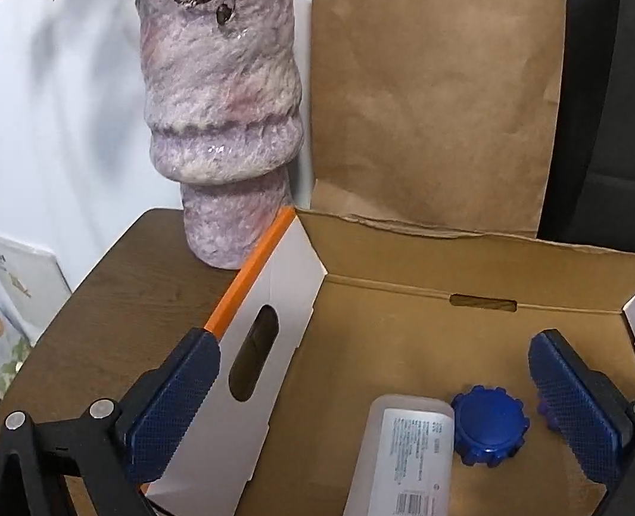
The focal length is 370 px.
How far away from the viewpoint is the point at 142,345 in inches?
10.19

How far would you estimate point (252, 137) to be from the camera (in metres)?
0.245

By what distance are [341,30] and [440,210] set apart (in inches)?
6.48

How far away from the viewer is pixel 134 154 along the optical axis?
0.404 m

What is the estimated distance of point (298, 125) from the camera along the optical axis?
276 millimetres

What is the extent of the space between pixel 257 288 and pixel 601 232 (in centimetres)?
25.5

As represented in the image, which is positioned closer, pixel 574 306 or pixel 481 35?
pixel 481 35

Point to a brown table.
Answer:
(96, 274)

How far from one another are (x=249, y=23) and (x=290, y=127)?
8.9 centimetres

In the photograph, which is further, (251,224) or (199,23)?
(251,224)

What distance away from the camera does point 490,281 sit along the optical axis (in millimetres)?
265

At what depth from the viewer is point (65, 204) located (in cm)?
49.4

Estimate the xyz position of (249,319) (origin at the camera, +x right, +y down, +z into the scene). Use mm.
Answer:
(-40, 36, 209)

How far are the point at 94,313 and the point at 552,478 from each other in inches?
14.40

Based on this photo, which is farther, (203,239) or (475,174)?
(203,239)

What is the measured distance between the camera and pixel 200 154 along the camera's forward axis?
23.9cm

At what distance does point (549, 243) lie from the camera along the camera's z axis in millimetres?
228

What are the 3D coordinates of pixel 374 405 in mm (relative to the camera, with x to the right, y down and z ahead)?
(24, 67, 157)
